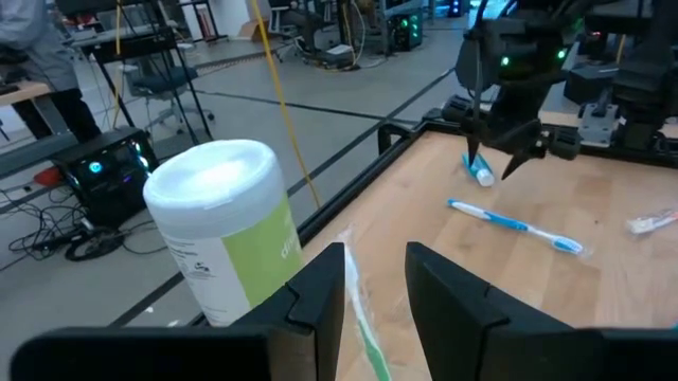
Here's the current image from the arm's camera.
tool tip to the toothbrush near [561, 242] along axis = 28.3 centimetres
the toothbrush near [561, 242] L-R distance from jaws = right by 26.3 centimetres
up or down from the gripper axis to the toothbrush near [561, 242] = down
